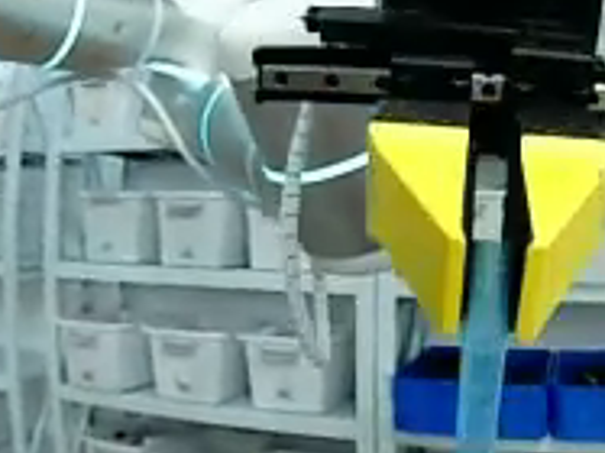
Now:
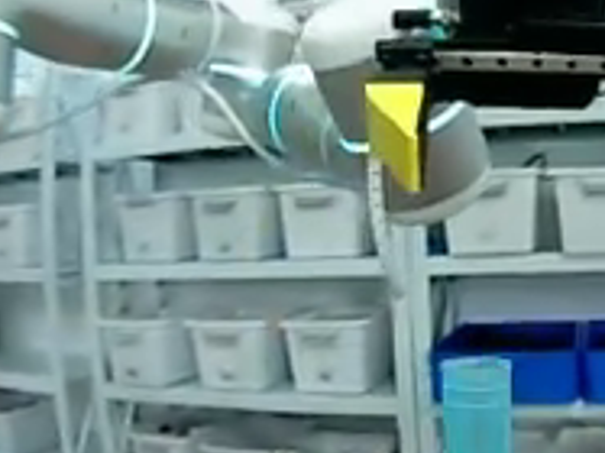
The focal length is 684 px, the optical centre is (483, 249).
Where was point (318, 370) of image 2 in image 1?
[277, 387]
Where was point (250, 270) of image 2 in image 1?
[214, 278]
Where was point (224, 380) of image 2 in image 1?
[180, 390]
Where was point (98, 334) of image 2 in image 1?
[55, 334]
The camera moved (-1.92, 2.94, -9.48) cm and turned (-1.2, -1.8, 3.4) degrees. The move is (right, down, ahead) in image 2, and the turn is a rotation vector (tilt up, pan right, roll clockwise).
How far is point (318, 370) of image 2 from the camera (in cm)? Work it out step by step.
Match in image 1: (277, 387)
Lens distortion: too large to triangulate
Depth by eye ~ 206.7 cm
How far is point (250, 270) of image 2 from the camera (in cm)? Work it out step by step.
Match in image 1: (214, 278)
Lens distortion: too large to triangulate
Depth by eye ~ 202.4 cm
